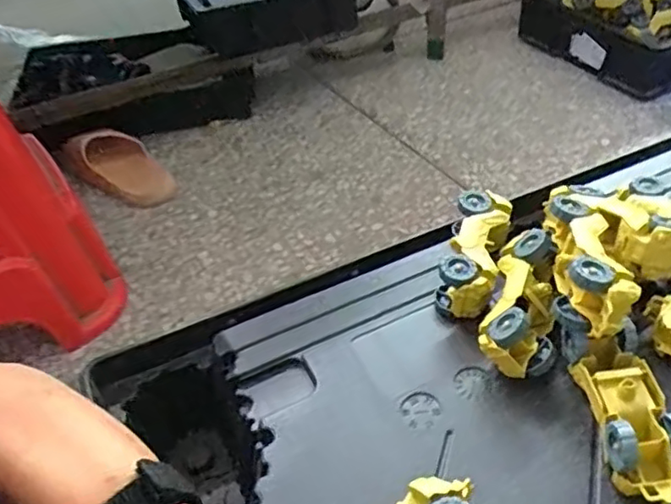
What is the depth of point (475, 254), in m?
0.68
